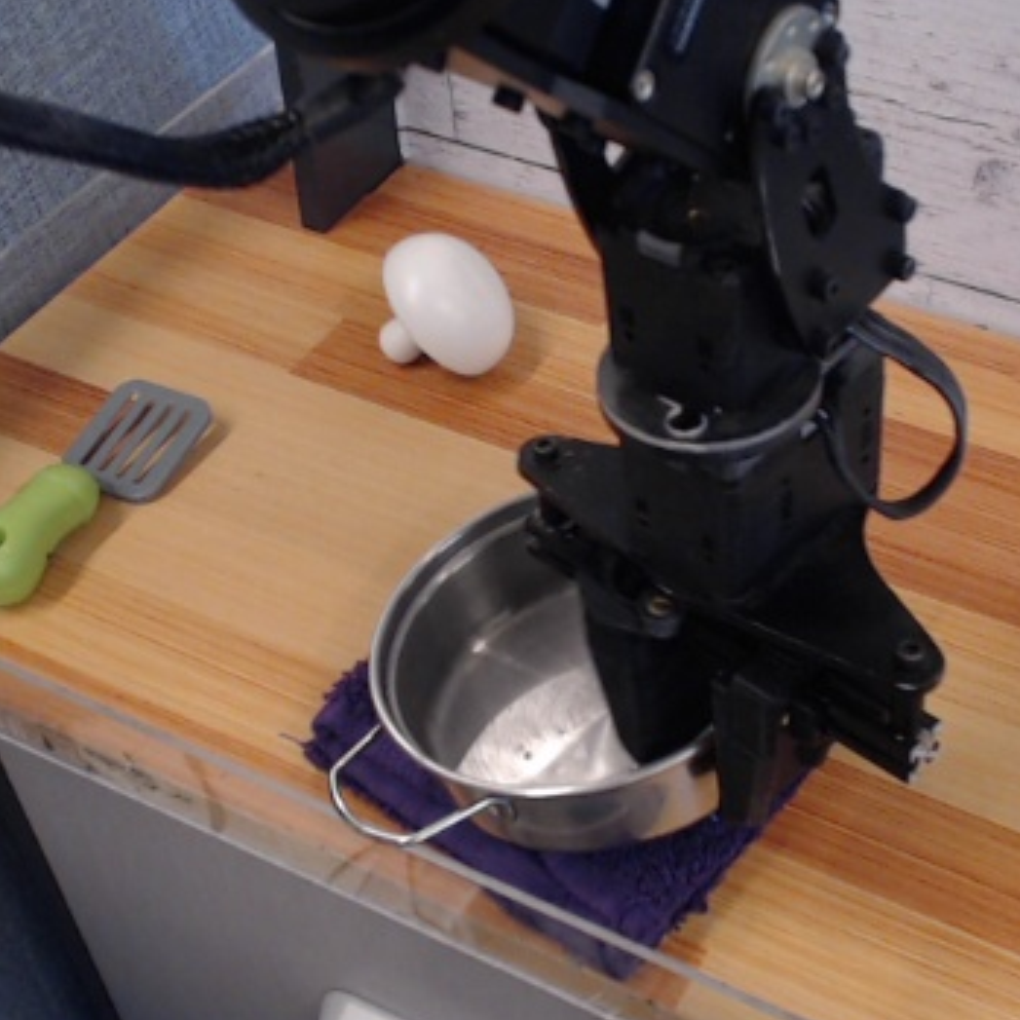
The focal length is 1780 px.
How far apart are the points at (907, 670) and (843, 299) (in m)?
0.069
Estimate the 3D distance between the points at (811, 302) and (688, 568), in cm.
6.7
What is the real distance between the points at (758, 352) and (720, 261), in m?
0.024
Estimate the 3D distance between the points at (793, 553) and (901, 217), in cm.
7.1
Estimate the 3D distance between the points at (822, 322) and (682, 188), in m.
0.032
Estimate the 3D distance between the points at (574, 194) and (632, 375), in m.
0.034
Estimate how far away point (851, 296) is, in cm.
30.2
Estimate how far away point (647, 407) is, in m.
0.307
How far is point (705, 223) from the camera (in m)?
0.287
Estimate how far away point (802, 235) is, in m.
0.279
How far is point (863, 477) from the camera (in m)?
0.351
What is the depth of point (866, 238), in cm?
29.7
